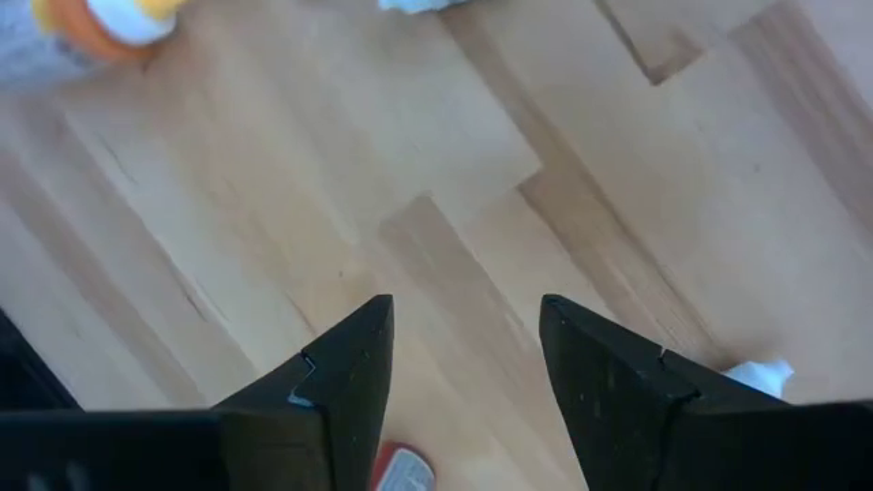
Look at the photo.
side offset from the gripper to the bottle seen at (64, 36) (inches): left 6.1
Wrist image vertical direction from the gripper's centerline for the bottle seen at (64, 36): up
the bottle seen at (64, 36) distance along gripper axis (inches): 3.7
